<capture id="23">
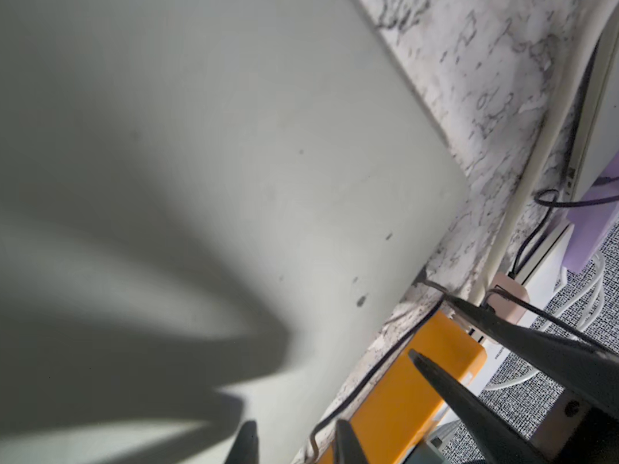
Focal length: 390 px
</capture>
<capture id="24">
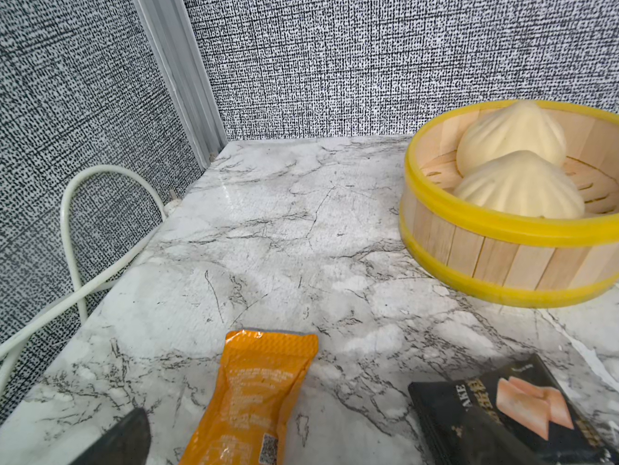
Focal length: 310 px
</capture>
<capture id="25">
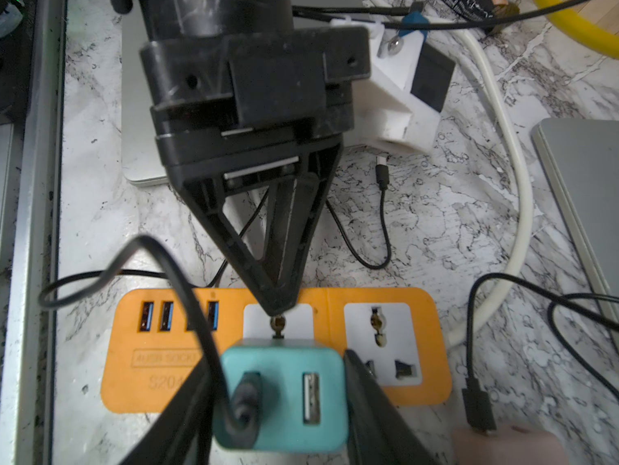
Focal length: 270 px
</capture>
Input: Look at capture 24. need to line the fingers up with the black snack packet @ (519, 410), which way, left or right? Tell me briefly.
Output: Right, no doubt.
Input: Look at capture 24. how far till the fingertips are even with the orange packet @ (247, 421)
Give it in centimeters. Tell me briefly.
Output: Roughly 5 cm.
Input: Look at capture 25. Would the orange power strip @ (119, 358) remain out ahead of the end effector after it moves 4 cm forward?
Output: Nope.
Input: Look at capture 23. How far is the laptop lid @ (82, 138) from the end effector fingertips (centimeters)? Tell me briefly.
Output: Looks like 8 cm.
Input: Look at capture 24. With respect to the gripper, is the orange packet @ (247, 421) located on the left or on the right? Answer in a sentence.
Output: I'd say left.
